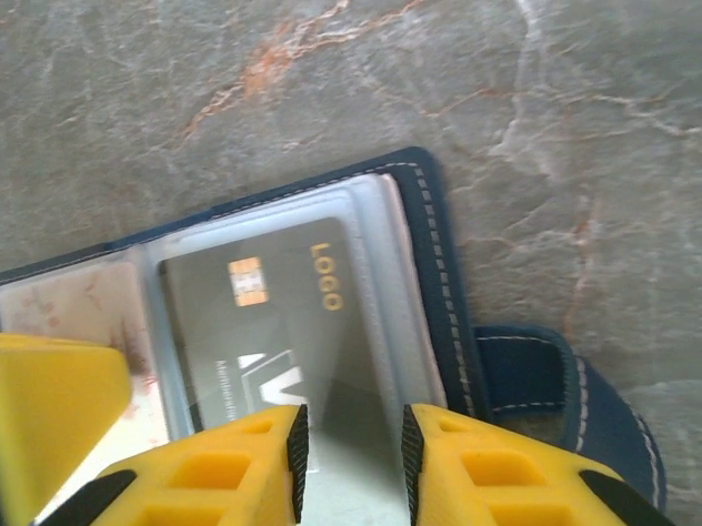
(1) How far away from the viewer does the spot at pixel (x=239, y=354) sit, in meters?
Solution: 0.106 m.
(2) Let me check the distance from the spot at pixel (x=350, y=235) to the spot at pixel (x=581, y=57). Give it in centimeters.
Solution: 5.9 cm.
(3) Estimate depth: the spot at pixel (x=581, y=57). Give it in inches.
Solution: 3.3 in.
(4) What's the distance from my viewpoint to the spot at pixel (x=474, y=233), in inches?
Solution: 3.7 in.
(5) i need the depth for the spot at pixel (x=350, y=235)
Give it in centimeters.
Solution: 9.5 cm.
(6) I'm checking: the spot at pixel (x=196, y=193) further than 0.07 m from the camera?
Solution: Yes.
